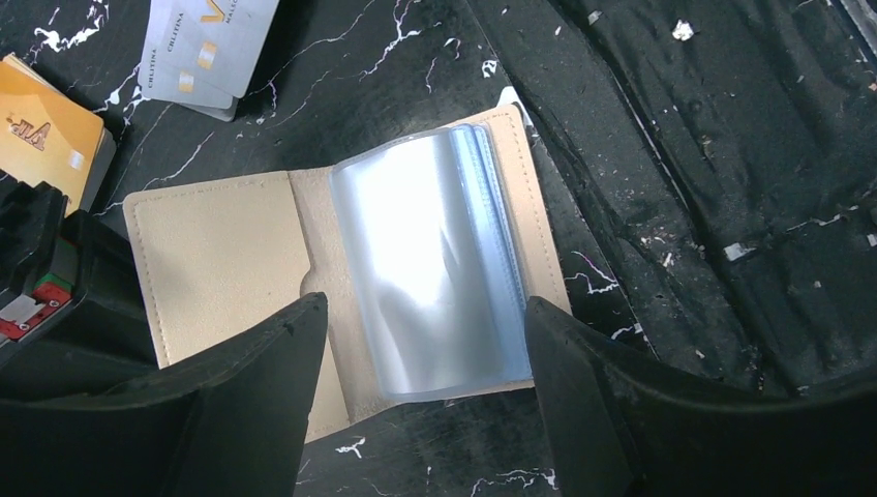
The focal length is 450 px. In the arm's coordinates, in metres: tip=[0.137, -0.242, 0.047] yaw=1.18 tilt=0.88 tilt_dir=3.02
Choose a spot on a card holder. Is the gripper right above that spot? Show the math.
Card holder: at (230, 258)
Going straight down, the gripper lands at: (432, 301)
Error right in the picture ≈ -0.074 m
Error up in the picture ≈ 0.015 m
Picture right, in the arm's axes = (cos(yaw), sin(yaw)) = (cos(1.18), sin(1.18)) = (0.381, 0.925)
Picture up, in the arm's axes = (-sin(yaw), cos(yaw)) = (-0.925, 0.381)
Move = error right × picture right + error up × picture up = -0.074 × (0.381, 0.925) + 0.015 × (-0.925, 0.381) = (-0.042, -0.063) m
New position = tip + move = (0.137, -0.242) + (-0.042, -0.063) = (0.095, -0.305) m
Length of the move = √((-0.042)² + (-0.063)²) = 0.076 m
Lined up (within 0.02 m)? 0.076 ≥ 0.02, so no
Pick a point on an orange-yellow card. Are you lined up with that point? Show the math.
Orange-yellow card: at (50, 129)
Going straight down, the gripper lands at: (432, 301)
Error right in the picture ≈ -0.214 m
Error up in the picture ≈ 0.078 m
Picture right, in the arm's axes = (cos(yaw), sin(yaw)) = (cos(1.18), sin(1.18)) = (0.381, 0.925)
Picture up, in the arm's axes = (-sin(yaw), cos(yaw)) = (-0.925, 0.381)
Move = error right × picture right + error up × picture up = -0.214 × (0.381, 0.925) + 0.078 × (-0.925, 0.381) = (-0.154, -0.168) m
New position = tip + move = (0.137, -0.242) + (-0.154, -0.168) = (-0.017, -0.410) m
Length of the move = √((-0.154)² + (-0.168)²) = 0.228 m
Lined up (within 0.02 m)? 0.228 ≥ 0.02, so no
